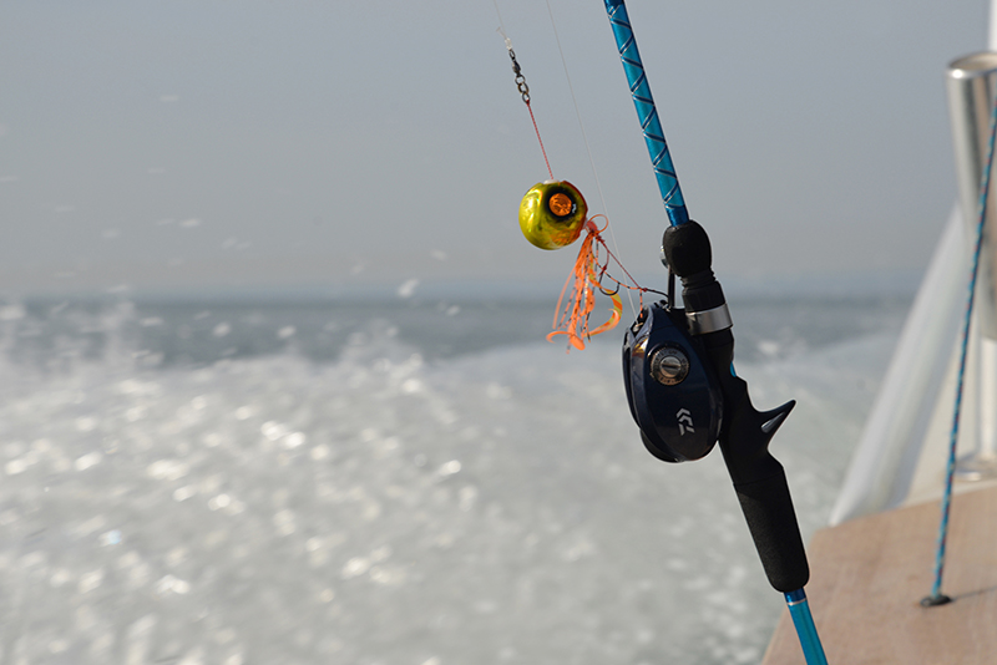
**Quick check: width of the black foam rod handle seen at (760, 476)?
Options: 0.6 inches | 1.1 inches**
1.1 inches

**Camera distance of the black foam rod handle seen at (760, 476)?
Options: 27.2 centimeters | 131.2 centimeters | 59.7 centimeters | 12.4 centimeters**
59.7 centimeters

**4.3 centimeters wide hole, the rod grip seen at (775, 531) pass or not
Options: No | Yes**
Yes

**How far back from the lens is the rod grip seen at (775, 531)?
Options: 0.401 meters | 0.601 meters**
0.601 meters

